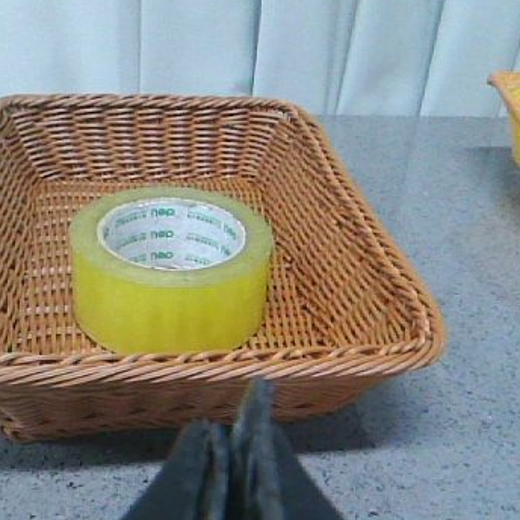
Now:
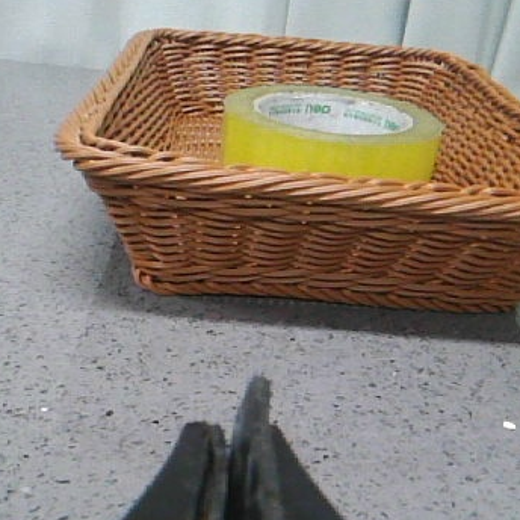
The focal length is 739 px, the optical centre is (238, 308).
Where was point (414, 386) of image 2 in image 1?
out of view
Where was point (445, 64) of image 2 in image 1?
[288, 115]
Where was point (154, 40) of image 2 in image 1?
[3, 111]
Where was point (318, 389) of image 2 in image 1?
out of view
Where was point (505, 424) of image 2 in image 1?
out of view
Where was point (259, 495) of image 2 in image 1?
on the gripper
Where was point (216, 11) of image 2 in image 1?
[69, 36]
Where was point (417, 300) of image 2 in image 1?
hidden
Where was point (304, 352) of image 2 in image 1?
hidden
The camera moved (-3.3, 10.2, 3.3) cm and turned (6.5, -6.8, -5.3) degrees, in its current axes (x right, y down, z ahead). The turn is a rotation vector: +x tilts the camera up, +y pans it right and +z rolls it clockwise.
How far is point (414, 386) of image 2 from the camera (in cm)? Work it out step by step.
Same point in image 1: out of view, so can't triangulate
Depth by eye ≈ 27.5 cm
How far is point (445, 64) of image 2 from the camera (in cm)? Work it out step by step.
Same point in image 1: (288, 115)
Lens distortion: small
Without the rotation = (288, 115) rotated by (-6.5, 6.8, 5.3) degrees = (389, 209)
Shift in y = 209 − 64 = 145 px
Pixels from centre = 209 − 308 = -99 px
Depth = (focal length × move down − pixels from centre × move ahead) ÷ shift = (739 × 10.2 − (-99) × 3.3) ÷ 145 = (7537.8 − (-326.7)) ÷ 145 = 7864.5 ÷ 145 = 54.2 cm
